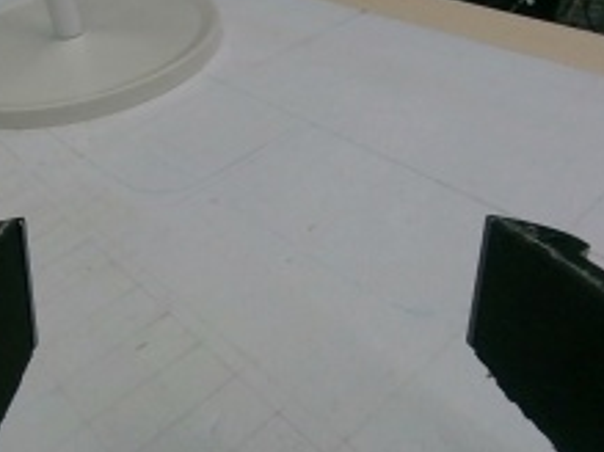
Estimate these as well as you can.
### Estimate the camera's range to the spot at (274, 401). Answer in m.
0.191 meters

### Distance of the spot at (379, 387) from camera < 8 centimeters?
No

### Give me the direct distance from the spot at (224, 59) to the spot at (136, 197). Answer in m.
0.141 meters

